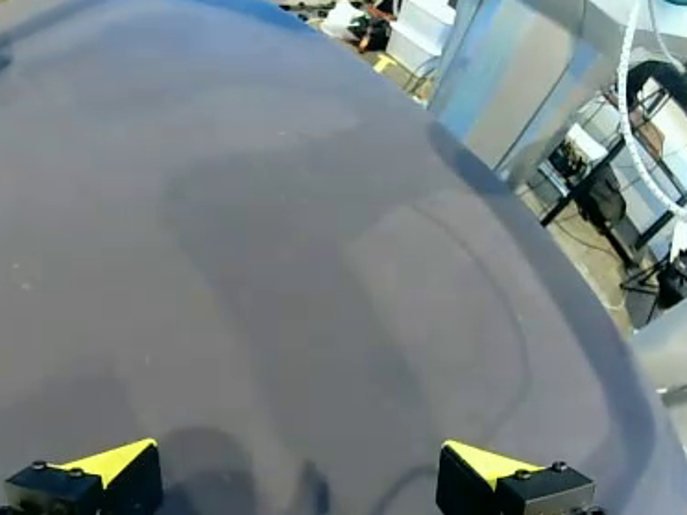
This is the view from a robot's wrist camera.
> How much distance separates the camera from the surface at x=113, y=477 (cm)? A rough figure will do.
Approx. 7cm
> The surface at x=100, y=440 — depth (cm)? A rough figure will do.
Approx. 20cm
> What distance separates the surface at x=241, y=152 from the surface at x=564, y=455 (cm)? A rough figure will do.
Approx. 45cm
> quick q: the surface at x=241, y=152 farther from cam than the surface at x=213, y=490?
Yep
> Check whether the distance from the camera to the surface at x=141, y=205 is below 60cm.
Yep
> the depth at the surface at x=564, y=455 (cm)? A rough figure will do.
Approx. 30cm
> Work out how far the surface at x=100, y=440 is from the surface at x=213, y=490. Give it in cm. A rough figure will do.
Approx. 9cm
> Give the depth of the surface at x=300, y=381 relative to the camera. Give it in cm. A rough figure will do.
Approx. 27cm
